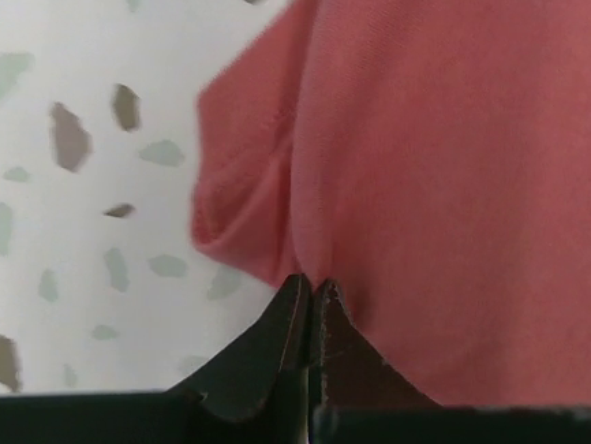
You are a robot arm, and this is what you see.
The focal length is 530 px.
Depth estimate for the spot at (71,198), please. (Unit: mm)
Its depth is about 171 mm.
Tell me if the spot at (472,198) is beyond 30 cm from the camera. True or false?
False
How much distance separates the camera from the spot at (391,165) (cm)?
Its depth is about 14.8 cm.
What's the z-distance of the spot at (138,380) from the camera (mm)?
Roughly 178 mm.
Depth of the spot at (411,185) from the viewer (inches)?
Close to 5.9 in.
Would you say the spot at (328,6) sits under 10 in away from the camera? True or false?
True
